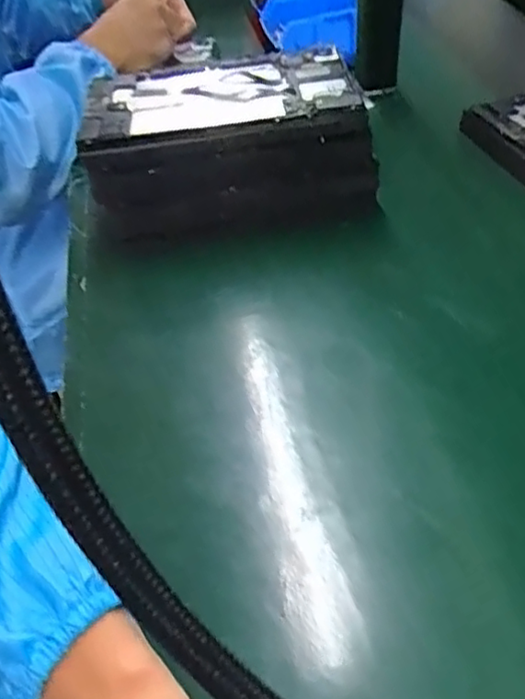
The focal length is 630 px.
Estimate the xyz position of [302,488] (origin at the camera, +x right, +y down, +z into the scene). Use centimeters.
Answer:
(2.6, 8.8, 38.1)

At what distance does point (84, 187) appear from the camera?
0.771 metres

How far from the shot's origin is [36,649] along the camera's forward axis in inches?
10.07

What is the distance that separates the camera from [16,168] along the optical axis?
72.4 centimetres

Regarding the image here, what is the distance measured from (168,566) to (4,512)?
0.098 metres

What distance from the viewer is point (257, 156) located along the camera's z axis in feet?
1.914

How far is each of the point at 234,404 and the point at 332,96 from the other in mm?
307

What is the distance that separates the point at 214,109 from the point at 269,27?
38.2 cm

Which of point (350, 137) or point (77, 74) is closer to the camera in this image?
point (350, 137)

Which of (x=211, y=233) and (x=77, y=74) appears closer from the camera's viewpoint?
(x=211, y=233)

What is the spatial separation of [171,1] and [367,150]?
1.666ft

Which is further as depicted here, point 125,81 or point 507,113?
point 507,113

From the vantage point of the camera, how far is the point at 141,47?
2.784 feet

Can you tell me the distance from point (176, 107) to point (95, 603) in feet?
1.581

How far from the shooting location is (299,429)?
0.423 m

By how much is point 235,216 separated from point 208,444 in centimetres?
27.5

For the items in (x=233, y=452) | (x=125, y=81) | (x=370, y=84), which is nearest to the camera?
(x=233, y=452)

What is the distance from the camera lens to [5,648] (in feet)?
0.828

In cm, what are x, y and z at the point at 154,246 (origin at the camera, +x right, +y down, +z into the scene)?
(-9.8, -9.0, 62.5)

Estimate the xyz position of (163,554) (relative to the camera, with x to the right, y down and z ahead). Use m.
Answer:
(-0.057, 0.121, 0.354)

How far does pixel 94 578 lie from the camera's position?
0.905ft

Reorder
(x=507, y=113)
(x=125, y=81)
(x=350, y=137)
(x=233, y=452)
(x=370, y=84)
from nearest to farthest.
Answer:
1. (x=233, y=452)
2. (x=350, y=137)
3. (x=125, y=81)
4. (x=507, y=113)
5. (x=370, y=84)

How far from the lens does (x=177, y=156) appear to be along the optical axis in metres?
0.571
